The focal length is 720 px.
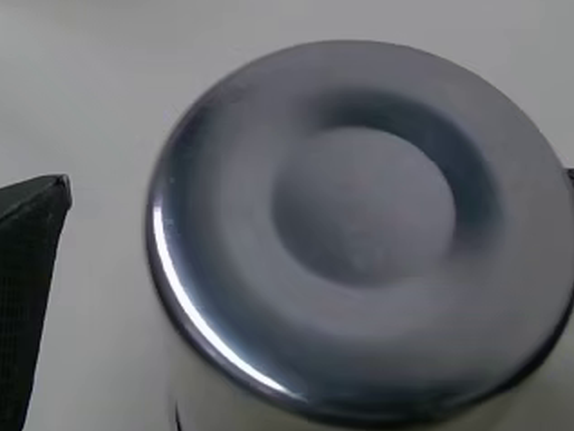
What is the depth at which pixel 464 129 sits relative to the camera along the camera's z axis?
0.285ft

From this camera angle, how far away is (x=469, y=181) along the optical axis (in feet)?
0.28

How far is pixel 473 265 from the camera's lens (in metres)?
0.08

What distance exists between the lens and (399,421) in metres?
0.07

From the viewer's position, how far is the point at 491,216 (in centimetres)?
8.2

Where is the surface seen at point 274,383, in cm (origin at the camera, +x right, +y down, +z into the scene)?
(-0.1, 1.6, 7.3)

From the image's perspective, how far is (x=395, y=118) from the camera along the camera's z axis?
0.286ft

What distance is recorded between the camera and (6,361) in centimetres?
7.5

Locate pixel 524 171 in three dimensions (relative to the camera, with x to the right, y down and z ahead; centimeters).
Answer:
(2.8, -0.5, 8.5)

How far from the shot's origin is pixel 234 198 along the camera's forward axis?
8.2cm

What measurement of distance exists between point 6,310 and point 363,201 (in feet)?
0.13

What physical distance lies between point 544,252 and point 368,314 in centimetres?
2.1

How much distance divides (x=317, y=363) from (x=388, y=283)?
11 millimetres

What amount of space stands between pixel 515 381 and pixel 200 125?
0.04 m

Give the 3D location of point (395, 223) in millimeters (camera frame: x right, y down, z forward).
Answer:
(12, 1, 81)

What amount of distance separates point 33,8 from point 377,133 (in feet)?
0.51

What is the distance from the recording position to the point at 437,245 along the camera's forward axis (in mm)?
80
